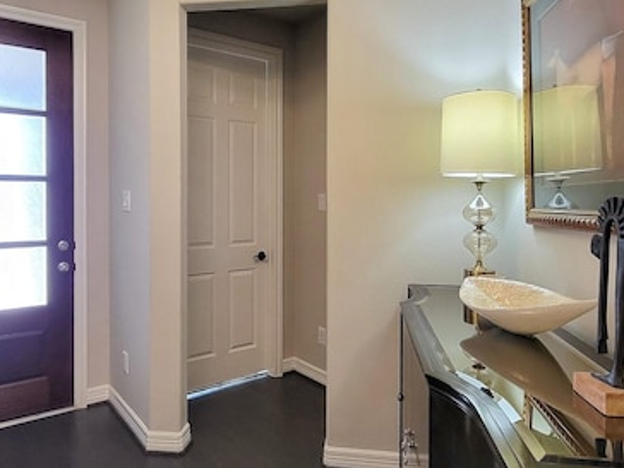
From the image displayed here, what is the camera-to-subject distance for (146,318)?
2.28 meters

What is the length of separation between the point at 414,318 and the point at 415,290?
0.45 m

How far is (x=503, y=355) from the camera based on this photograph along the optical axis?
3.76ft

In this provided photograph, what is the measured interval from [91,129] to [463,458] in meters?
2.53

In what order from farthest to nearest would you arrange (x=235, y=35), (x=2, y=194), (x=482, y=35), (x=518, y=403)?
(x=235, y=35) > (x=2, y=194) > (x=482, y=35) > (x=518, y=403)

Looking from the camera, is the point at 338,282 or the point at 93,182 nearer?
the point at 338,282

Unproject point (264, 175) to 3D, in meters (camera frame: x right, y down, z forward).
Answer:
(-0.34, -0.42, 3.13)

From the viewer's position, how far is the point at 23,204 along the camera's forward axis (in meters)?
2.40

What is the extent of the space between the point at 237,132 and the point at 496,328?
6.99 ft

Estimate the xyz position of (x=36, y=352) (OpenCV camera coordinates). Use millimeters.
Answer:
(-1562, 661, 2492)

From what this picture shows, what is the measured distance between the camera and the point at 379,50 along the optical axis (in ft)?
6.64

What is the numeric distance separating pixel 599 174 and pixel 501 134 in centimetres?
49

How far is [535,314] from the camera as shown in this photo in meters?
1.12

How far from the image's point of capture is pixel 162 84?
212 cm

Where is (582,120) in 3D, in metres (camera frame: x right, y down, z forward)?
(0.74, -0.32, 1.29)

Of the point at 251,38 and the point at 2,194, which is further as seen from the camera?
the point at 251,38

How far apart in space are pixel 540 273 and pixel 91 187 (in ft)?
7.78

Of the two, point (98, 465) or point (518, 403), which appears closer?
point (518, 403)

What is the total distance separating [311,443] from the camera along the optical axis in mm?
2382

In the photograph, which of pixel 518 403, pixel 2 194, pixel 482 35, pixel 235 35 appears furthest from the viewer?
pixel 235 35

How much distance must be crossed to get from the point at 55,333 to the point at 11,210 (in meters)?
0.75

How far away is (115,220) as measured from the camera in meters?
2.58

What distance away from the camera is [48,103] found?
7.97 ft
